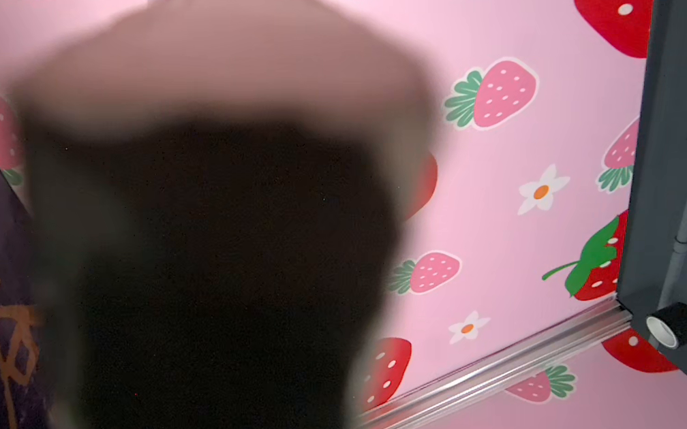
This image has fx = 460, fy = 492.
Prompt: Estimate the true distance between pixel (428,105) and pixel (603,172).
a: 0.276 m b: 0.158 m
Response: a: 0.276 m

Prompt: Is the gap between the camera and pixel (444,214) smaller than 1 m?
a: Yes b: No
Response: a: Yes

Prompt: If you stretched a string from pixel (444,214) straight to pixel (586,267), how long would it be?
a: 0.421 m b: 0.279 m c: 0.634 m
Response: b: 0.279 m

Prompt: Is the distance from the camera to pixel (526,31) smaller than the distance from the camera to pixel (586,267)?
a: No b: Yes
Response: b: Yes

